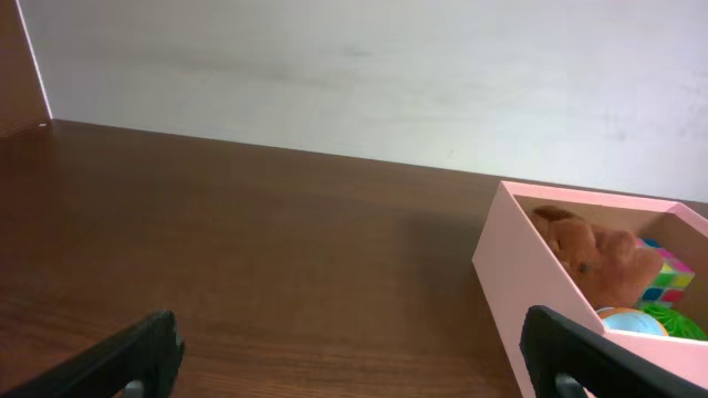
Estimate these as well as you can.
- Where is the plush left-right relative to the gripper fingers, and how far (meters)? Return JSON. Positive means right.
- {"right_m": 0.216}
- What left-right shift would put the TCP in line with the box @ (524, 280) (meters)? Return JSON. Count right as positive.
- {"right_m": 0.137}
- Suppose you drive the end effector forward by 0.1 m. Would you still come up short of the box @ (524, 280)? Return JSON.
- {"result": true}
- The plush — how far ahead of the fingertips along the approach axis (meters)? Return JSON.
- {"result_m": 0.174}
